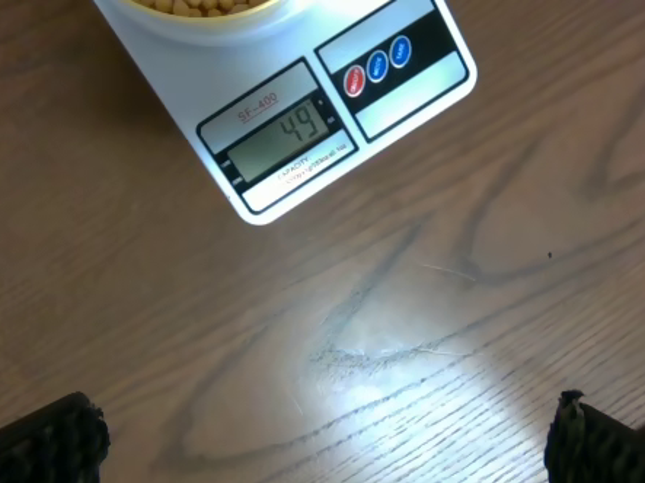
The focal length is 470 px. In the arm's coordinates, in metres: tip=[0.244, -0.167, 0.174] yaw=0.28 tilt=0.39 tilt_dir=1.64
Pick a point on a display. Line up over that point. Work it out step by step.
Display: at (290, 133)
Where the gripper would land: (301, 297)
Gap right in the picture ≈ -0.008 m
Gap up in the picture ≈ 0.090 m
Picture right, in the arm's axes = (cos(yaw), sin(yaw)) = (cos(0.28), sin(0.28)) = (0.961, 0.276)
Picture up, in the arm's axes = (-sin(yaw), cos(yaw)) = (-0.276, 0.961)
Move = gap right × picture right + gap up × picture up = -0.008 × (0.961, 0.276) + 0.090 × (-0.276, 0.961) = (-0.033, 0.084) m
Target = tip + move = (0.244, -0.167) + (-0.033, 0.084) = (0.211, -0.083) m
Distance to move = √((-0.033)² + 0.084²) = 0.090 m
Lined up before the move (within 0.02 m)? 0.090 ≥ 0.02, so no
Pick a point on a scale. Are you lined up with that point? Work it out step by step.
Scale: at (293, 102)
Where the gripper would land: (301, 297)
Gap right in the picture ≈ -0.006 m
Gap up in the picture ≈ 0.105 m
Picture right, in the arm's axes = (cos(yaw), sin(yaw)) = (cos(0.28), sin(0.28)) = (0.961, 0.276)
Picture up, in the arm's axes = (-sin(yaw), cos(yaw)) = (-0.276, 0.961)
Move = gap right × picture right + gap up × picture up = -0.006 × (0.961, 0.276) + 0.105 × (-0.276, 0.961) = (-0.035, 0.099) m
Target = tip + move = (0.244, -0.167) + (-0.035, 0.099) = (0.209, -0.068) m
Distance to move = √((-0.035)² + 0.099²) = 0.105 m
Lined up (within 0.02 m)? 0.105 ≥ 0.02, so no
